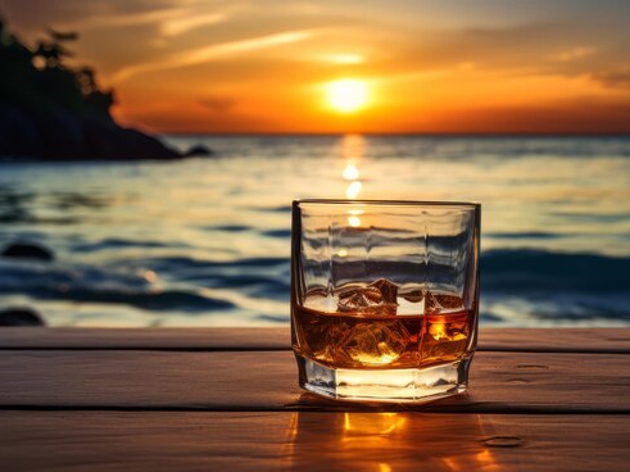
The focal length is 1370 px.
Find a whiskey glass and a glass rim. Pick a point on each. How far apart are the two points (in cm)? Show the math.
Whiskey glass: at (384, 296), depth ~ 62.9 cm
Glass rim: at (385, 203), depth ~ 61.8 cm
Offset in the image plane ~ 4.3 cm
Depth offset = 62.9 - 61.8 = 1.1 cm
Total distance = sqrt(offset in the image plane**2 + depth offset**2) = sqrt(4.3**2 + 1.1**2) = 4.4 cm
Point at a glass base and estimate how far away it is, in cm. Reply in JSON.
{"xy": [385, 381], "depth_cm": 61.6}
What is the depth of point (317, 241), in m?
0.630
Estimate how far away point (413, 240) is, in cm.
62.2
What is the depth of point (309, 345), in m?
0.628
